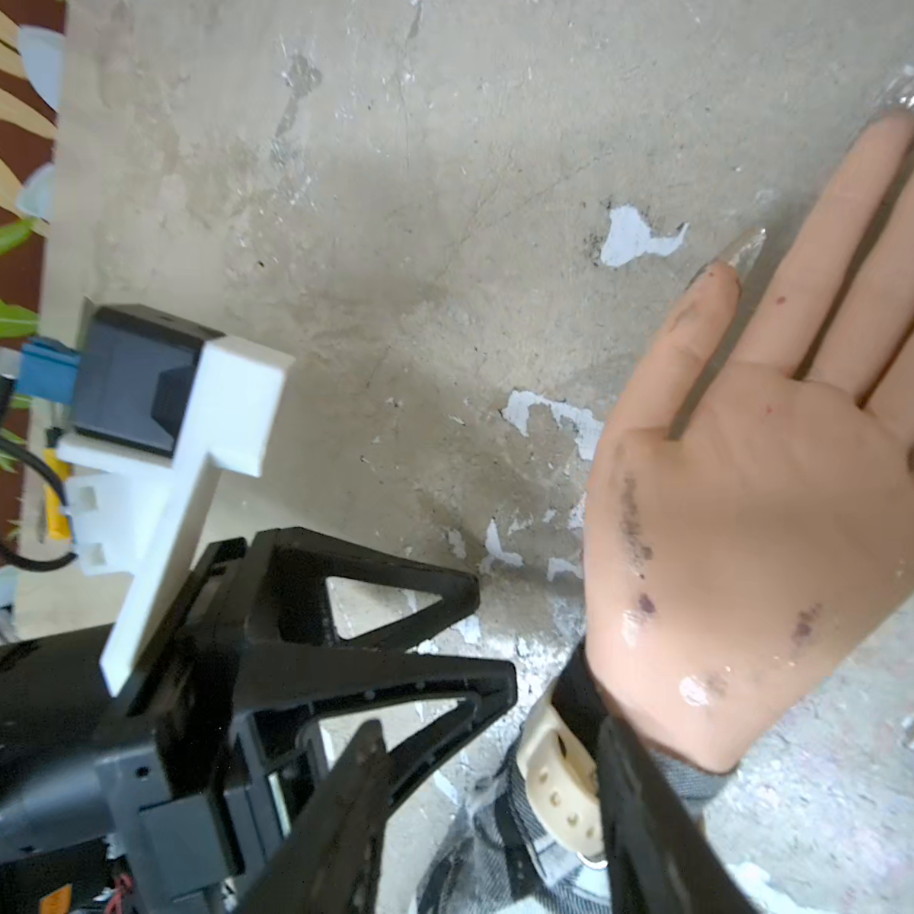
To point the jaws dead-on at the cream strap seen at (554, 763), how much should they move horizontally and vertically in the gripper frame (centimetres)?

Shift 1.8 centimetres right and 4.9 centimetres down.

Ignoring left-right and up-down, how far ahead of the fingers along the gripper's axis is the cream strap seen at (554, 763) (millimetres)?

About 31 millimetres.

